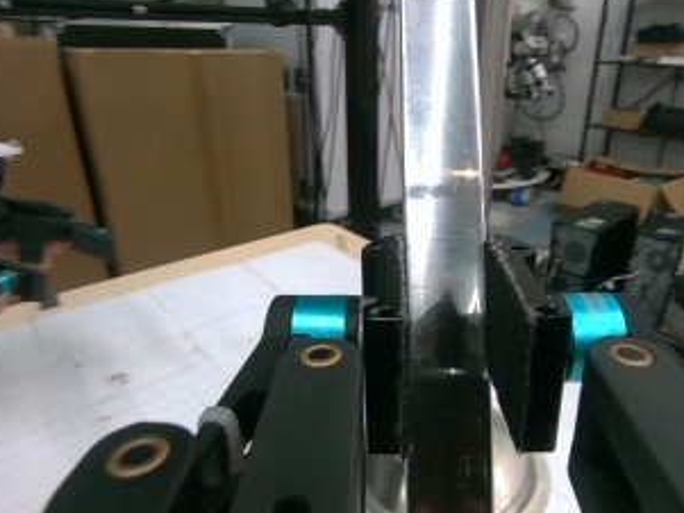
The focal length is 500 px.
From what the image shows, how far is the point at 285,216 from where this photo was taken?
209.4 cm

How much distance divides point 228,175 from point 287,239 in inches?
45.48

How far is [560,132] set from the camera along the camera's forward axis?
3.187 m

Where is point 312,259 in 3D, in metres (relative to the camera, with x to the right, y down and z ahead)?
(-0.041, 0.005, 0.724)

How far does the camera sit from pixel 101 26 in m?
1.798

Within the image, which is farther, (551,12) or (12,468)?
(551,12)

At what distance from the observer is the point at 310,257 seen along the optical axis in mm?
735

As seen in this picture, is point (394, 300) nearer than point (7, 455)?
Yes

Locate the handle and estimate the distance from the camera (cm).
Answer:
(441,214), 9.7 cm

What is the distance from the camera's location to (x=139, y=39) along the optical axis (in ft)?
6.157

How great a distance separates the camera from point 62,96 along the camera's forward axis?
63.54 inches

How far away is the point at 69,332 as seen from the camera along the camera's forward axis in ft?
1.877

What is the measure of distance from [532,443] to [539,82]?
335.9 cm

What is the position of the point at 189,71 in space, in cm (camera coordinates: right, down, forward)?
(-51.5, -63.4, 174.8)

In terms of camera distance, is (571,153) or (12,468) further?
(571,153)

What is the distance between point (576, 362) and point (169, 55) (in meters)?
1.868

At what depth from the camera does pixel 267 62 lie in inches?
74.73

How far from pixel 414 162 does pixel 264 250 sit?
0.707 meters
